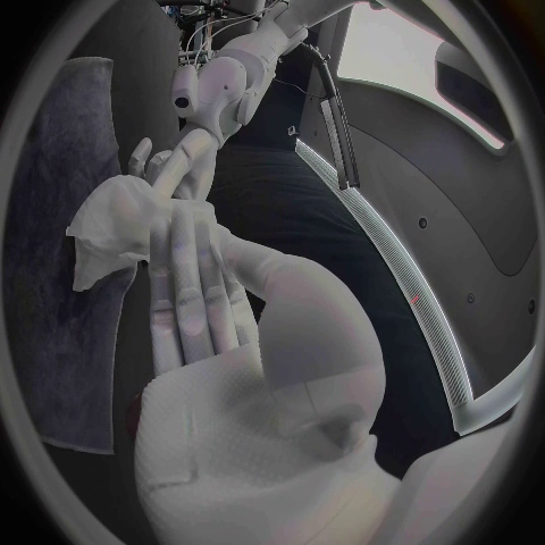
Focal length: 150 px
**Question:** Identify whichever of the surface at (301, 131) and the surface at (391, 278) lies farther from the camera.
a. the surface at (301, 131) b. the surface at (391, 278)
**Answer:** a.

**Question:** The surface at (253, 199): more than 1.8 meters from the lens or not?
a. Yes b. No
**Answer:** b.

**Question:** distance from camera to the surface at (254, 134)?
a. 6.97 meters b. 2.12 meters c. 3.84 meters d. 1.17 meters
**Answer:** b.

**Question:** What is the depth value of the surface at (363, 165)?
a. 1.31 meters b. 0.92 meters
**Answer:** a.

